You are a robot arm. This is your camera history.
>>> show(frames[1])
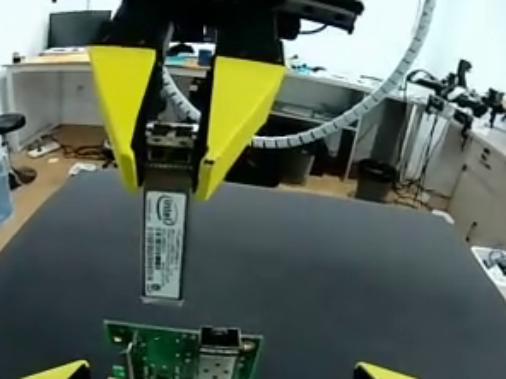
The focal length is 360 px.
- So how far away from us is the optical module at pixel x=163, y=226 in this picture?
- The depth is 0.13 metres.
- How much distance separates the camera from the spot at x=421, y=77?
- 2.19 metres.
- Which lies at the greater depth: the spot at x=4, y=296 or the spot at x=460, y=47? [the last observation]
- The farther one is the spot at x=460, y=47.
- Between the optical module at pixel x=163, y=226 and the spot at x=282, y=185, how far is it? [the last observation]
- roughly 2.36 metres
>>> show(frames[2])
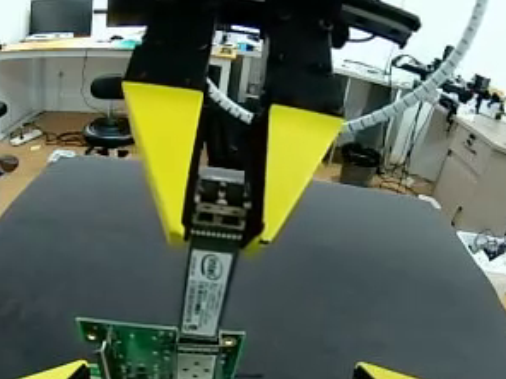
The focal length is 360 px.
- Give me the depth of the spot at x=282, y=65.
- Approximately 0.13 metres.
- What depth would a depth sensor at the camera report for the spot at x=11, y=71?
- The camera is 2.31 metres from the spot at x=11, y=71.
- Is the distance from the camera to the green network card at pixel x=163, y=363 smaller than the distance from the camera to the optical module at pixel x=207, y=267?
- no
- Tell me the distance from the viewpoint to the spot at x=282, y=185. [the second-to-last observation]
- Roughly 2.48 metres from the viewpoint.
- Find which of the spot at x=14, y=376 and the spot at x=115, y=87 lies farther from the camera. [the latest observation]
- The spot at x=115, y=87 sits farther back.
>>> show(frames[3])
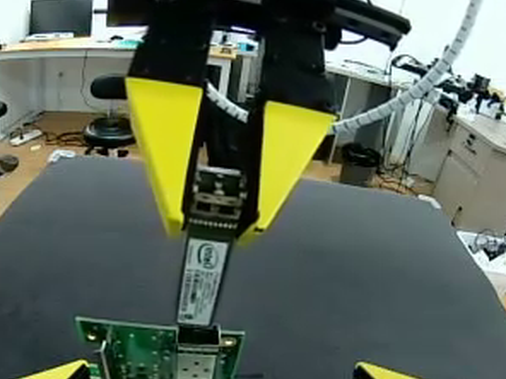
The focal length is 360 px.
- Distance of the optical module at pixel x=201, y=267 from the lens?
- Its depth is about 0.11 metres.
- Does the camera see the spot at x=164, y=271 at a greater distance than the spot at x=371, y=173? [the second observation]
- no
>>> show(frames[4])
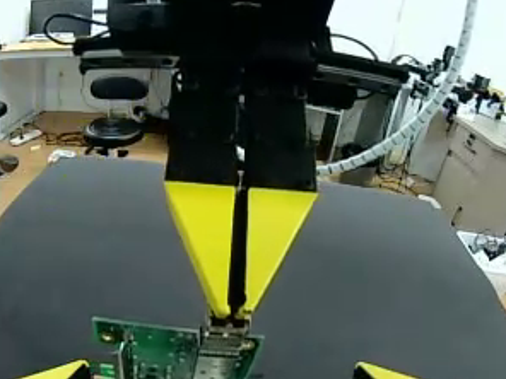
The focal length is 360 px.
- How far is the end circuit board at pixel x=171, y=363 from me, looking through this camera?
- About 0.12 metres from the camera.
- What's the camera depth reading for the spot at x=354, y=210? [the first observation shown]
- 0.59 metres.
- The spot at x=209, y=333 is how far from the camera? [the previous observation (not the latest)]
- Maybe 0.13 metres.
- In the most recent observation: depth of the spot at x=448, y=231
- The camera is 0.55 metres from the spot at x=448, y=231.
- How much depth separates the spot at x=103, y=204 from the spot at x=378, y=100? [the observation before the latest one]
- About 2.14 metres further away.
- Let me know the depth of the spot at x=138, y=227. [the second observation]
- I'd say 0.41 metres.
